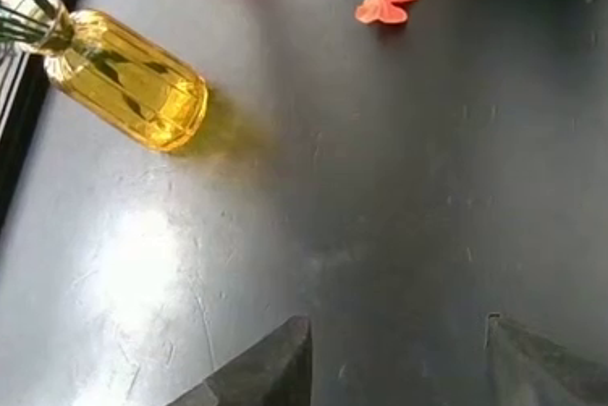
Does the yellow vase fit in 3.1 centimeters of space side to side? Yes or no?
no

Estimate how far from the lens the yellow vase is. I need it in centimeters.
31.6 centimeters

